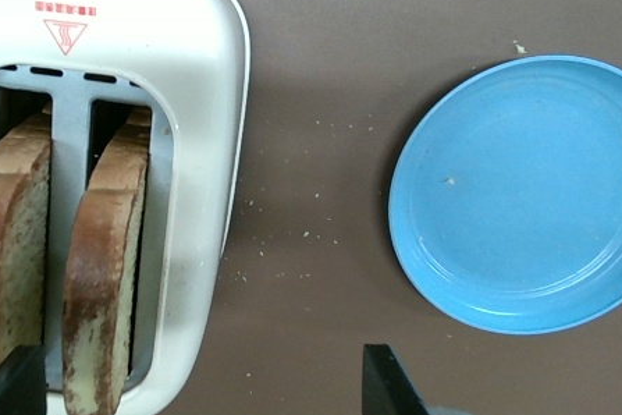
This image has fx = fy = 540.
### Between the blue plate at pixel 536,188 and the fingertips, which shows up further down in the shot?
The fingertips.

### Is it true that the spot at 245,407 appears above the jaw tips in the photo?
No.

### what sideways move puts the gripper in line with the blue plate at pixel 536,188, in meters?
Right by 0.219m.

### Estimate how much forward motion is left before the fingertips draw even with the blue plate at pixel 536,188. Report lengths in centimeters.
21.6cm.

